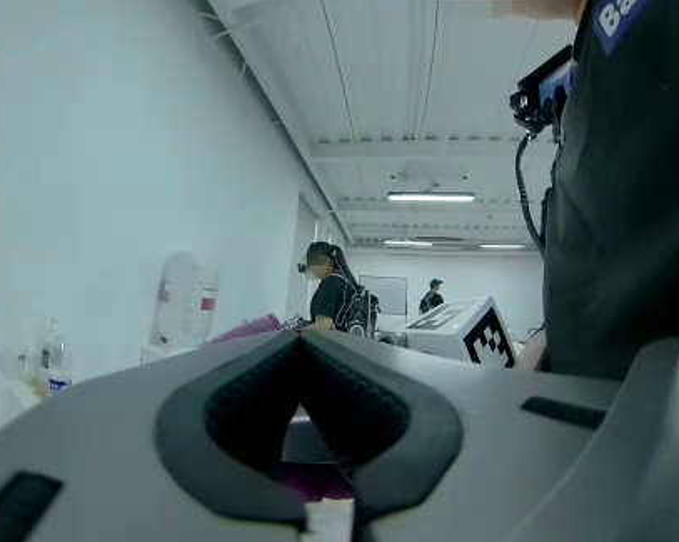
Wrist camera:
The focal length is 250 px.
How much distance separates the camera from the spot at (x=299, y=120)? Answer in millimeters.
Looks like 2262 mm.
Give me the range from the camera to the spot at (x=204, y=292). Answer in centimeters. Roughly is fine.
Close to 111 cm.
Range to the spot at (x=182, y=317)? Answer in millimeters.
The spot at (x=182, y=317) sits about 1051 mm away.
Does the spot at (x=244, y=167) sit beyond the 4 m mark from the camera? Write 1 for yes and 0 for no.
0
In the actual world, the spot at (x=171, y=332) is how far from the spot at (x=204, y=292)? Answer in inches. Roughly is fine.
My estimate is 10 in.
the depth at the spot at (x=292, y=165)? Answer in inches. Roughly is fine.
It's 105 in away.
